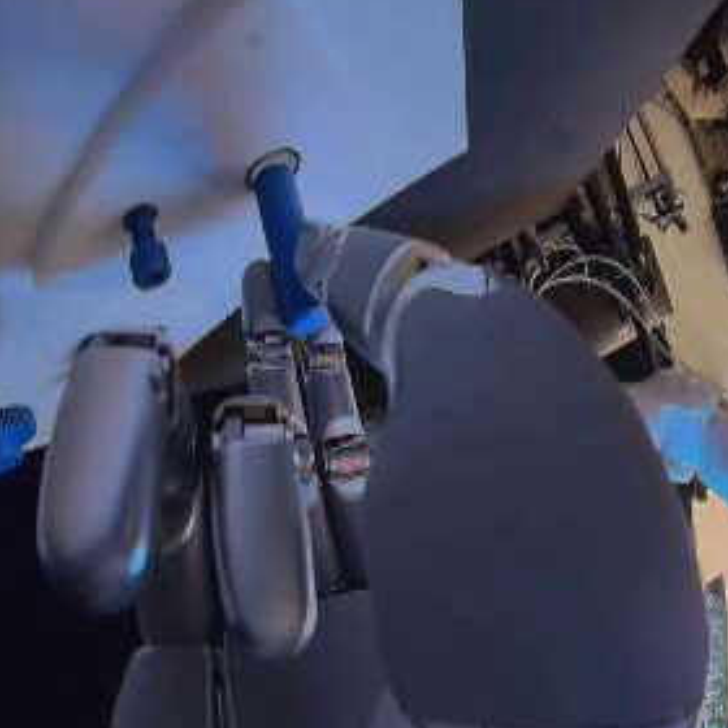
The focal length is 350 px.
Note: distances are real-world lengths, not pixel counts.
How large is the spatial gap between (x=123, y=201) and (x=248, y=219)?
0.063 m

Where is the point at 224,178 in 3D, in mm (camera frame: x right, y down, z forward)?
(-51, -54, 117)

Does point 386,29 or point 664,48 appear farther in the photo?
point 664,48

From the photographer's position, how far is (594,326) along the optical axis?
3.908 ft

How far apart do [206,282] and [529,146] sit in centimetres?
25.2

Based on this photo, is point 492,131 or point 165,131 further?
point 492,131

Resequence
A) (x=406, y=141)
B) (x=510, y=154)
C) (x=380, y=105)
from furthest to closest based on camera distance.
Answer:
(x=510, y=154) → (x=406, y=141) → (x=380, y=105)

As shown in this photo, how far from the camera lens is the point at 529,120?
20.2 cm

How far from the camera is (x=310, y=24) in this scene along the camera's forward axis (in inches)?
3.23

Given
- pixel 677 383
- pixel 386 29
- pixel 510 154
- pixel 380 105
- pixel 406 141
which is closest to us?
pixel 386 29

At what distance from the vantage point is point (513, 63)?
13.9 cm

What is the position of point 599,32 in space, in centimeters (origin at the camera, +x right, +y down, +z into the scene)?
(12.0, -14.5, 12.8)

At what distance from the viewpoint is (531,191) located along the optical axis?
365 millimetres

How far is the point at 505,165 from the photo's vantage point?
0.851 ft

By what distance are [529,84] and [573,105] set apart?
76mm

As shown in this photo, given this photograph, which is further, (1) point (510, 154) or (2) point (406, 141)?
(1) point (510, 154)

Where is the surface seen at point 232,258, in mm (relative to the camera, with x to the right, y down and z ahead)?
(-70, -45, 178)

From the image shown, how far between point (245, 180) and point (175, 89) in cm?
5.0

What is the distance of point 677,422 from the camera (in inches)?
13.49

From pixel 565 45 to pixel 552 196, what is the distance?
344 mm

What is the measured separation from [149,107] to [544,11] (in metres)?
0.153

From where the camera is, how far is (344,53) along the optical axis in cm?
9.7

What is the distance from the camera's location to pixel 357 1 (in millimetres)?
81
